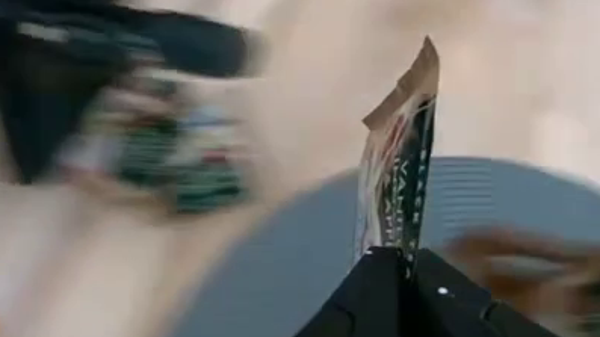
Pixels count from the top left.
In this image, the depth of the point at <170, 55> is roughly 7.7 inches.
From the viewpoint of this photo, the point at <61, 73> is 8.6 inches away.
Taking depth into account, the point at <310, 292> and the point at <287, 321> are 0.7 inches apart.
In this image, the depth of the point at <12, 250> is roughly 9.8 inches.
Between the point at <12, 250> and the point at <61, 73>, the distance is 3.7 inches.
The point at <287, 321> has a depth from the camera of 9.4 inches.
